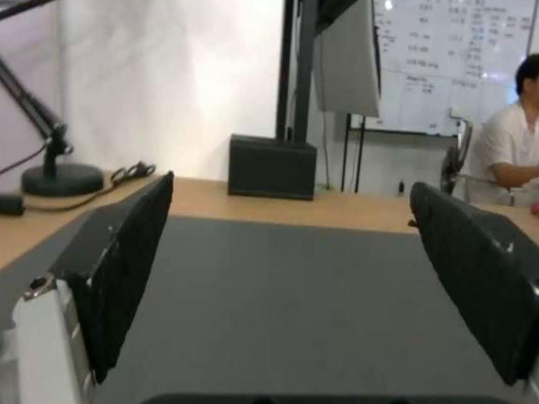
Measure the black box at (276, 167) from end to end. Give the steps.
True span ≈ 20.0 cm
Edge pixels: (228, 164), (315, 170)
Span in the image = √((315 − 228)² + (170 − 164)²) = 87 px
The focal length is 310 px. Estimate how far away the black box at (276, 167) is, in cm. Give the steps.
Depth = focal length × true span / span in the image = 310 × 20.0 / 87 = 71.3 cm
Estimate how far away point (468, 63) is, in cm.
287.9
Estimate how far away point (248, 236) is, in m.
0.509
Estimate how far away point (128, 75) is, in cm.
78.8
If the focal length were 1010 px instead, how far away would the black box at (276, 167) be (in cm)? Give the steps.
Depth = focal length × true span / span in the image = 1010 × 20.0 / 87 = 232.2 cm
